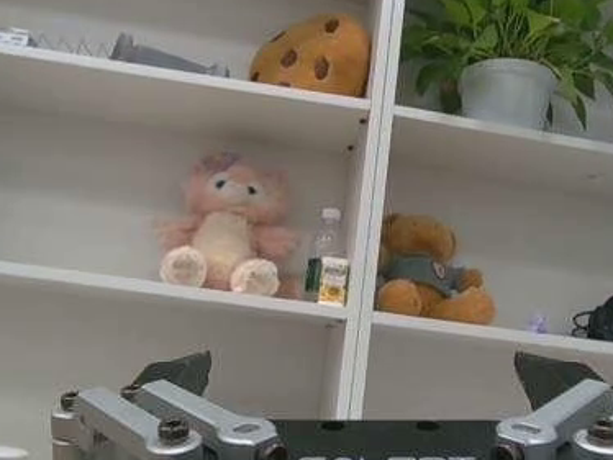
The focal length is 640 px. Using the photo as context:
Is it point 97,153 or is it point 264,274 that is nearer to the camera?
point 264,274

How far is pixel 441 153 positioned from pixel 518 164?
0.15m

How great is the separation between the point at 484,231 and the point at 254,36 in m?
0.62

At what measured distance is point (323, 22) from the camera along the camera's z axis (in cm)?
120.2

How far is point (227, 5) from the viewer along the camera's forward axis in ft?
4.38

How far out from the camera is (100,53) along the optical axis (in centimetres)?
128.6

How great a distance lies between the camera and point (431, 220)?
1179 millimetres

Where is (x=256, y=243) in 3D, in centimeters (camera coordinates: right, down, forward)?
(-8.6, 2.2, 112.4)

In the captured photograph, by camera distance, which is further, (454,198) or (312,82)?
(454,198)

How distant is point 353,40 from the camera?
114.5cm

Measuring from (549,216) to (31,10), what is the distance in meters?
1.13

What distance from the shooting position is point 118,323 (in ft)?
3.89

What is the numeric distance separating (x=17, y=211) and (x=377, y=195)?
0.68 metres

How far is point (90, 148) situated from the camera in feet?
4.09

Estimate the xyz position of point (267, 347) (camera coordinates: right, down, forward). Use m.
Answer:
(-0.071, 0.218, 1.202)

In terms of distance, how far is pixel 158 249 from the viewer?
4.001 feet

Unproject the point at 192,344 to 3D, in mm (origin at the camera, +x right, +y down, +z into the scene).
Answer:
(-207, 209, 1188)

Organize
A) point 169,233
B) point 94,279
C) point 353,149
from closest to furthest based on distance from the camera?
point 94,279 < point 169,233 < point 353,149

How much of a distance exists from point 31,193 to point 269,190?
17.72 inches

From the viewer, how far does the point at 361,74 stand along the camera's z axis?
114.0 centimetres

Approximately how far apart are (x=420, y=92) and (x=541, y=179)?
1.023 feet

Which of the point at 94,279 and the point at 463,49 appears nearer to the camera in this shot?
the point at 94,279

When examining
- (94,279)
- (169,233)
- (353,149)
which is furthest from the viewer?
(353,149)
